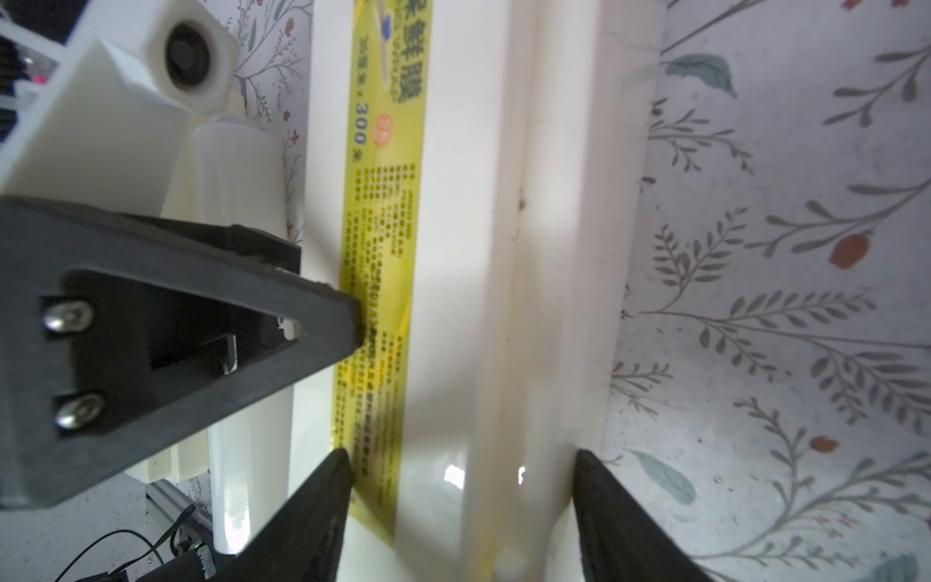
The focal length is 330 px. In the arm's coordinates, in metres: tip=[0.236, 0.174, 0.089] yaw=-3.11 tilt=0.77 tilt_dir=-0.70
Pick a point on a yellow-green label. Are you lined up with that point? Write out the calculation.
Yellow-green label: pixel (393, 23)
Where the gripper would land if lowered straight down: (463, 471)
Gap right in the picture ≈ -0.009 m
Gap up in the picture ≈ 0.116 m
Picture right, in the arm's axes = (cos(yaw), sin(yaw)) = (cos(-3.11), sin(-3.11)) = (-1.000, -0.032)
Picture up, in the arm's axes = (-sin(yaw), cos(yaw)) = (0.032, -1.000)
Move = gap right * picture right + gap up * picture up = -0.009 * (-1.000, -0.032) + 0.116 * (0.032, -1.000) = (0.013, -0.116) m
New position = tip + move = (0.236, 0.174) + (0.013, -0.116) = (0.249, 0.058) m
Distance to move = sqrt(0.013^2 + (-0.116)^2) = 0.117 m
Lined up (within 0.02 m)? 0.117 >= 0.02, so no
